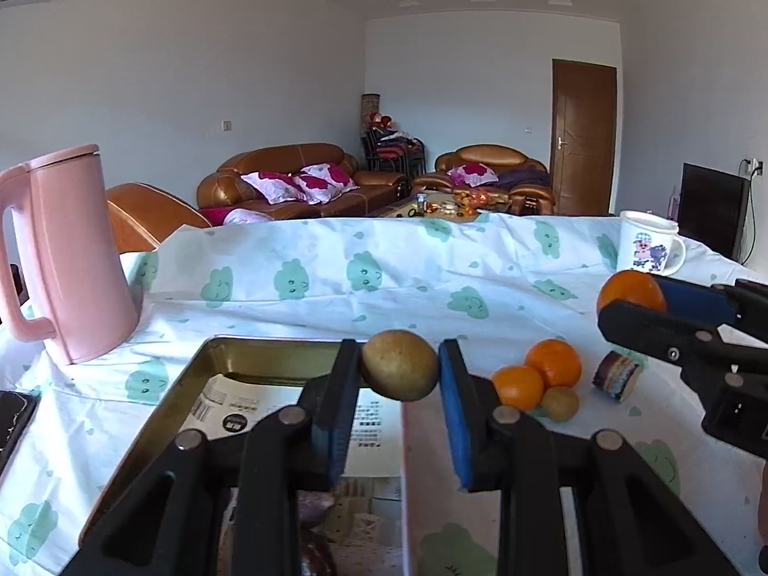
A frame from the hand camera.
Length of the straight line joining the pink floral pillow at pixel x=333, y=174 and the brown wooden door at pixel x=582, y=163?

Approximately 3048 mm.

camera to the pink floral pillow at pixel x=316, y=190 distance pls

Approximately 2731 mm.

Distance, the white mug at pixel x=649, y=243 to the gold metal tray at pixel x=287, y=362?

Approximately 469 mm.

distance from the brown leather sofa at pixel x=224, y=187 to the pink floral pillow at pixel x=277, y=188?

Approximately 412 mm.

